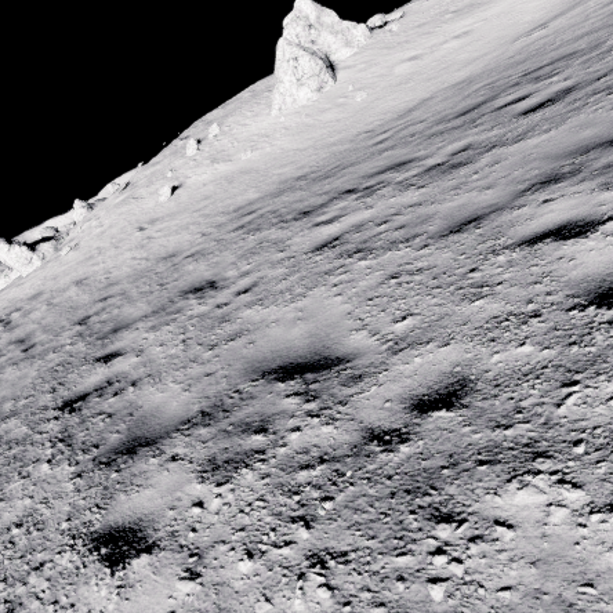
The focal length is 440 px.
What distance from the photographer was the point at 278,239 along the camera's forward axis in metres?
7.93

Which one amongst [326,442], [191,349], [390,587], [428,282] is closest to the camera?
[390,587]

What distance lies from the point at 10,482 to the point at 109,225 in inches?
592

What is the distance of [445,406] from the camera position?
2.72 metres

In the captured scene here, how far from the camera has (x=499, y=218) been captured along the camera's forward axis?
4.65 m

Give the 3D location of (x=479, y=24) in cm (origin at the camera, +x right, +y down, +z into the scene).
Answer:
(585, -967, 1667)

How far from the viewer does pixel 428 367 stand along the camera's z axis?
3106 millimetres

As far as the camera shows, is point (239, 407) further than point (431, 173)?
No

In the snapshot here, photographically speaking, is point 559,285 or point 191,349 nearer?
point 559,285

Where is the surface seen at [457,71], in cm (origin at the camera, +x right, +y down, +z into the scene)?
(441, -697, 1425)

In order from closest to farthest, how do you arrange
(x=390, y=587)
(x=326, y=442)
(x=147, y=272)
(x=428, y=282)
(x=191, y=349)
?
(x=390, y=587)
(x=326, y=442)
(x=428, y=282)
(x=191, y=349)
(x=147, y=272)

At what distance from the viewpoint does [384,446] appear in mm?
2642

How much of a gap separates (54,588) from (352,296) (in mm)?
3518

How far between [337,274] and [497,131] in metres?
4.10

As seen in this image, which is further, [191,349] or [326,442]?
[191,349]

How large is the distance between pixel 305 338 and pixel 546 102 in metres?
6.12

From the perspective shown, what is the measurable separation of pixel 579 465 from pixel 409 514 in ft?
2.53

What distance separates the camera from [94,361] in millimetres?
6544

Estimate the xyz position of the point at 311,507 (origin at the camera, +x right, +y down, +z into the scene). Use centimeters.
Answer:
(2, 114, 245)

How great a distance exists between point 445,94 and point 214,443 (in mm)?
12126

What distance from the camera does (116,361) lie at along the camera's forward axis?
616cm

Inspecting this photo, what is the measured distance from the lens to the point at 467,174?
251 inches

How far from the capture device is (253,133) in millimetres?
18343
